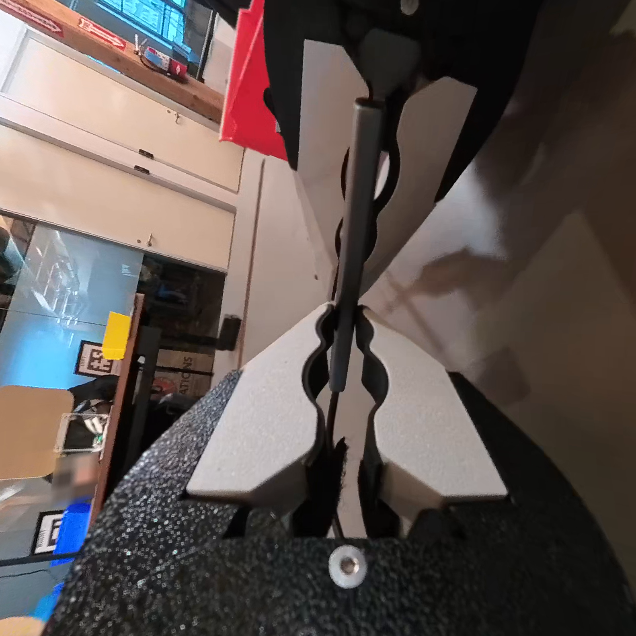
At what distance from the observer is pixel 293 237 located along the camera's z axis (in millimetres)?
414

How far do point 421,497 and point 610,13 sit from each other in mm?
205

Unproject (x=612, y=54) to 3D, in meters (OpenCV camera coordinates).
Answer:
(0.120, -0.107, 0.130)

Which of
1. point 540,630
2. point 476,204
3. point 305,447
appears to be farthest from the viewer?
point 476,204

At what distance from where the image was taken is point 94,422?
1505mm

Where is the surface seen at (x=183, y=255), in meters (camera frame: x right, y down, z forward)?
(-1.605, -0.737, 4.158)

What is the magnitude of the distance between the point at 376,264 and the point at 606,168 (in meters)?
0.096

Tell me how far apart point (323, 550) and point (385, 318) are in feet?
0.595

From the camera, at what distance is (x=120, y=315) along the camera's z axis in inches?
72.82

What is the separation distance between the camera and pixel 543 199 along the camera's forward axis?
140 mm

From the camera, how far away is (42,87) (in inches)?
154.48

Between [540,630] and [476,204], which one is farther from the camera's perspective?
[476,204]

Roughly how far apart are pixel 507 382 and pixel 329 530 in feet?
0.550

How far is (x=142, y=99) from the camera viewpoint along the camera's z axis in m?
4.488

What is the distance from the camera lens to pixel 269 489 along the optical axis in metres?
0.064

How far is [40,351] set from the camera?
3263 millimetres

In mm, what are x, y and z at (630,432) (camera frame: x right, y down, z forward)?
(103, 37, 95)

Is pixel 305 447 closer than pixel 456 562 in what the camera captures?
No

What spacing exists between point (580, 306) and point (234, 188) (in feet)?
16.810

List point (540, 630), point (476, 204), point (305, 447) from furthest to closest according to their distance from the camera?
point (476, 204)
point (305, 447)
point (540, 630)

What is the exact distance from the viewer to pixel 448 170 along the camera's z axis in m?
0.134

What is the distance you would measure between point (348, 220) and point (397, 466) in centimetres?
7.9
